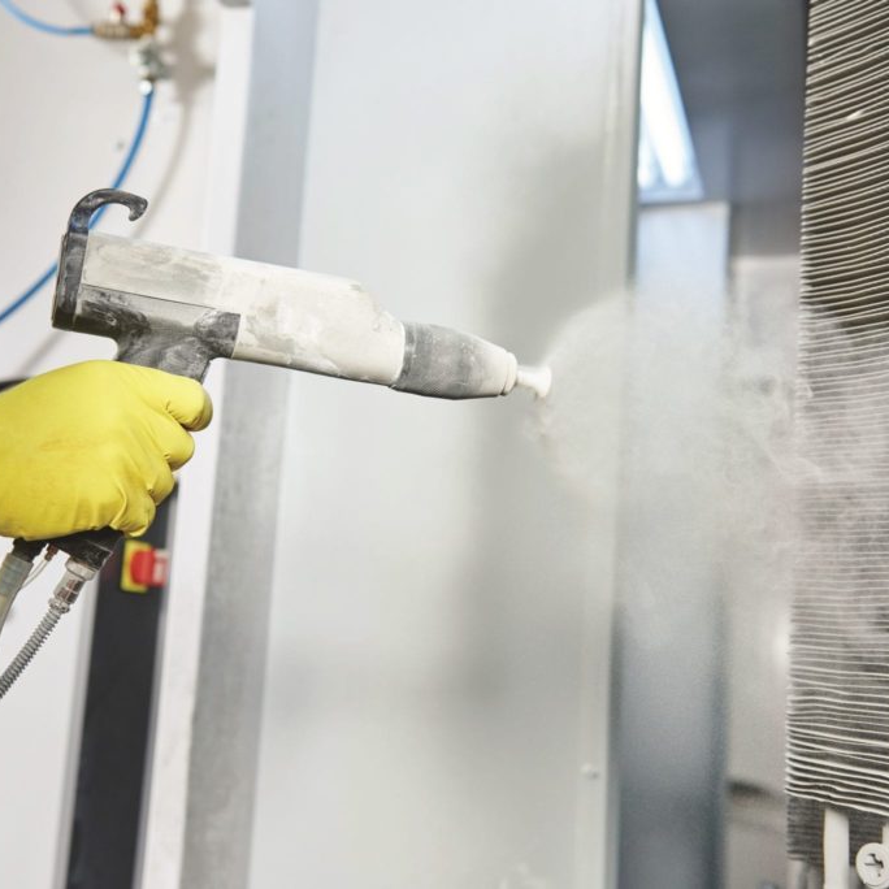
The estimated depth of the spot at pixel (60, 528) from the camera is seventy-nine centimetres.
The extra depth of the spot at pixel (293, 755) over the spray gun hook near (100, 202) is twenty-five centimetres.
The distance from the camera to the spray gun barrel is eighty-three centimetres.
